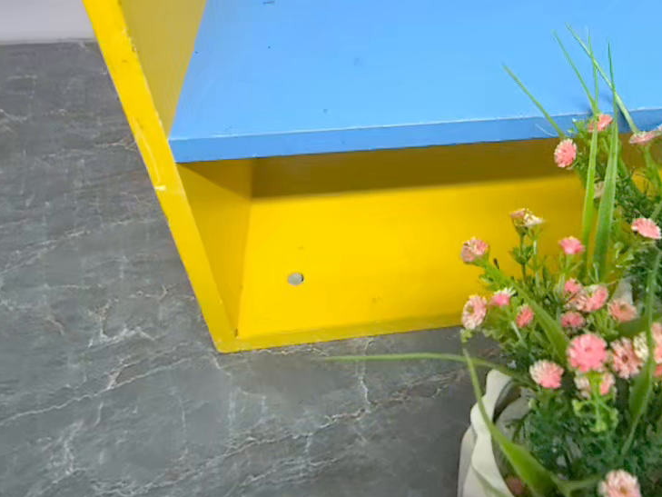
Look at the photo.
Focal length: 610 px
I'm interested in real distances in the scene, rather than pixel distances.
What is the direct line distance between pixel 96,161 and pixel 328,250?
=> About 20.6 cm, straight-line.
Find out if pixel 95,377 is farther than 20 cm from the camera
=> Yes.
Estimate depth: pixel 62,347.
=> 38.8 cm or so.
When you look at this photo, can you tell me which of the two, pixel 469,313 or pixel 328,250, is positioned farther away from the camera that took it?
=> Pixel 328,250 is further away.
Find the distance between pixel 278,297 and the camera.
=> It's about 37.7 cm away.
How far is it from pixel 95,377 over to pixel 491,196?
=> Just about 25.7 cm.
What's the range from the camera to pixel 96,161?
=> Roughly 49.7 cm from the viewpoint.
